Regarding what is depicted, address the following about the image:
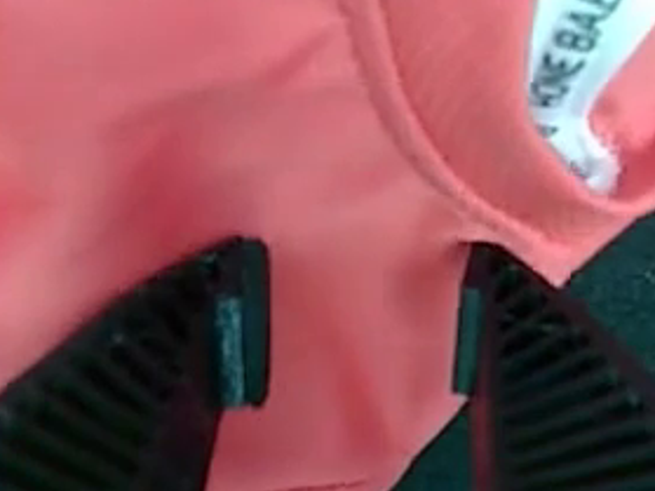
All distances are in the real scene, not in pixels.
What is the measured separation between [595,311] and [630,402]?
0.07 meters

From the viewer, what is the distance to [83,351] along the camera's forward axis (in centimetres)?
11.0

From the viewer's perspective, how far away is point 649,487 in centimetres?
9.3

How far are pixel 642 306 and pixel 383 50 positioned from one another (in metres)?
0.09

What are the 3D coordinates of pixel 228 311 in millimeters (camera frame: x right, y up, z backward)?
(-11, -7, -124)

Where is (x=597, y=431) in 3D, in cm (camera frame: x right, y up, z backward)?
(2.4, -1.6, -10.0)

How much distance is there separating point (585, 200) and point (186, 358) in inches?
1.88

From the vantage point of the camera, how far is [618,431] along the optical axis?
10.0cm

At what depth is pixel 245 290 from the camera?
4.98 inches

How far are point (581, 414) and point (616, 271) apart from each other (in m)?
0.07

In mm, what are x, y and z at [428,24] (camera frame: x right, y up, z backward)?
(10, 22, -104)

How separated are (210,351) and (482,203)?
36mm

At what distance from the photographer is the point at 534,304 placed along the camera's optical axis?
0.12 m

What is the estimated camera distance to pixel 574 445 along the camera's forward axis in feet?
0.32

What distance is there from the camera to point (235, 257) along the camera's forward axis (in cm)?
12.9

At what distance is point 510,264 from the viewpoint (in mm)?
125

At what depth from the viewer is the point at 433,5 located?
102 mm
